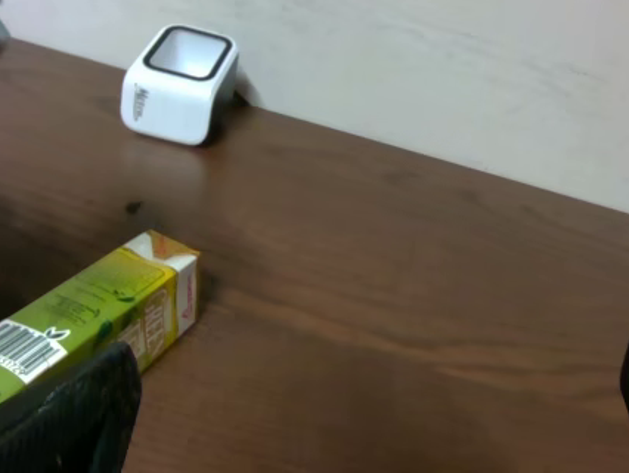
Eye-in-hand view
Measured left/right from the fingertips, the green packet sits 11.9 centimeters to the left.
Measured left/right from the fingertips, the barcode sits 14.6 centimeters to the left.
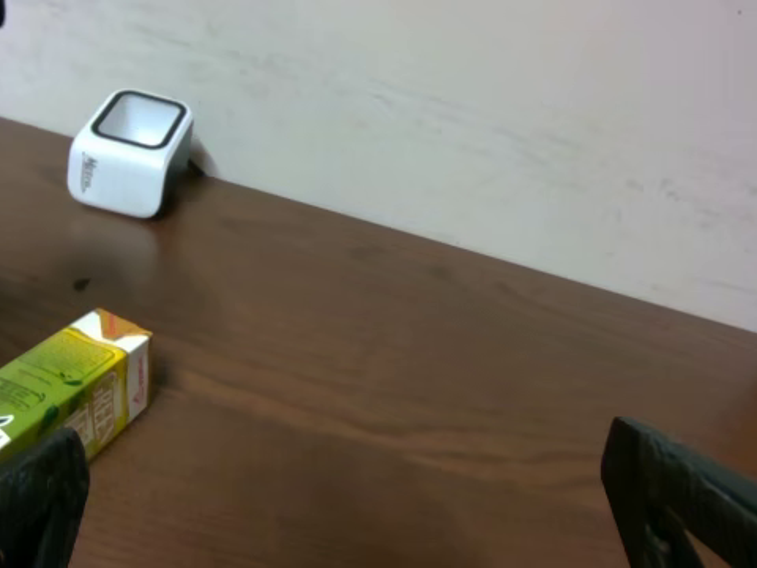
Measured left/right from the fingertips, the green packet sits 12.0 centimeters to the left.
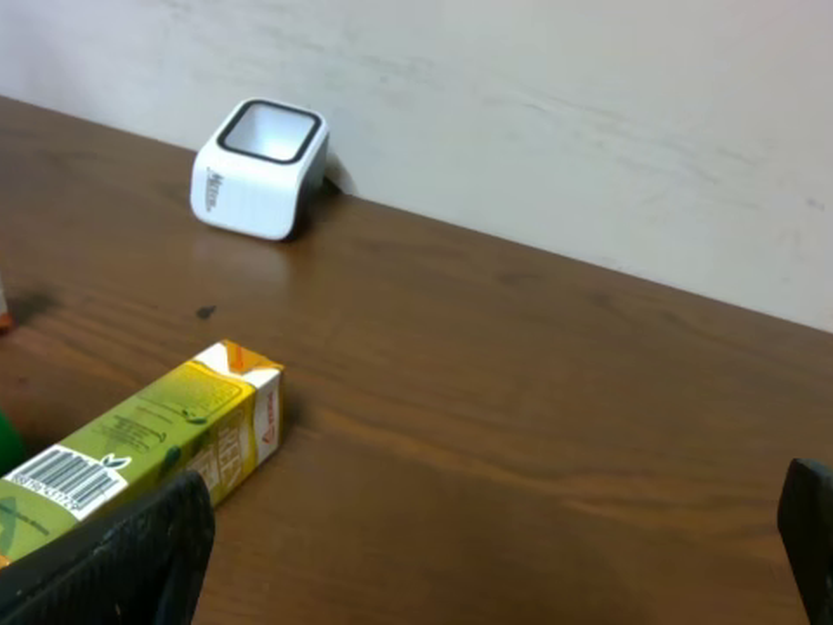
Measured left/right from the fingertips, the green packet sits 11.9 centimeters to the left.
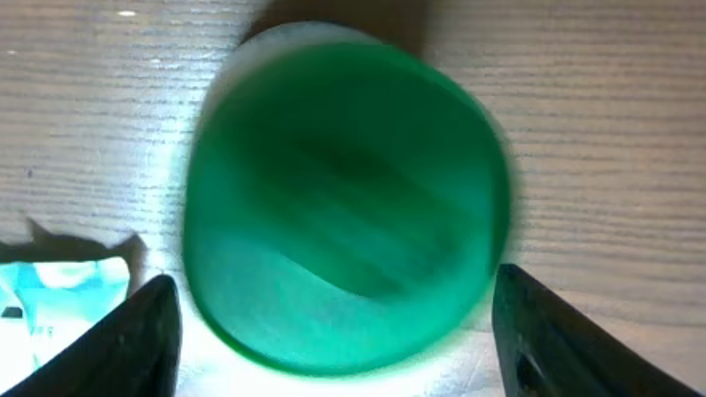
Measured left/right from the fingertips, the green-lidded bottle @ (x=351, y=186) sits 0.5 centimeters to the right.
